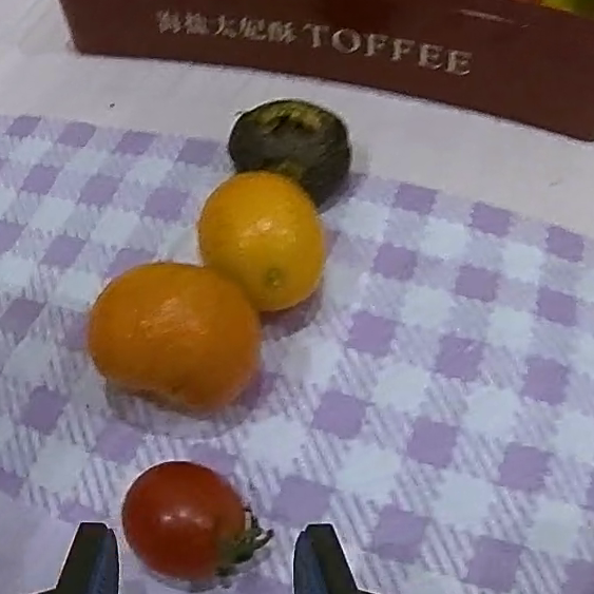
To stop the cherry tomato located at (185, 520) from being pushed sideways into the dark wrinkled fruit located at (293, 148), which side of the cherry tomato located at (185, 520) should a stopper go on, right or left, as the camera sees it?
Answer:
Right
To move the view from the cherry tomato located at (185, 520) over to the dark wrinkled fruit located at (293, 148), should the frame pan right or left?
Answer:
Right
